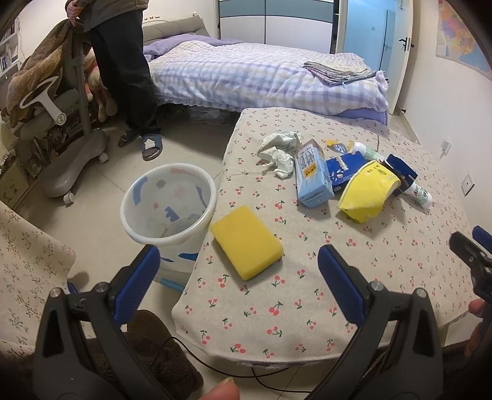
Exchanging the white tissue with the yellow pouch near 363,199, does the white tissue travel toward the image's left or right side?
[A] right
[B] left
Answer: A
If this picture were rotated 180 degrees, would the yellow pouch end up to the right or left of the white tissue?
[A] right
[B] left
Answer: B
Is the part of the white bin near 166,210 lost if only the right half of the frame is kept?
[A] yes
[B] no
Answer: A
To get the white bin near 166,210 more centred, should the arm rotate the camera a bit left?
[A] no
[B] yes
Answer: B
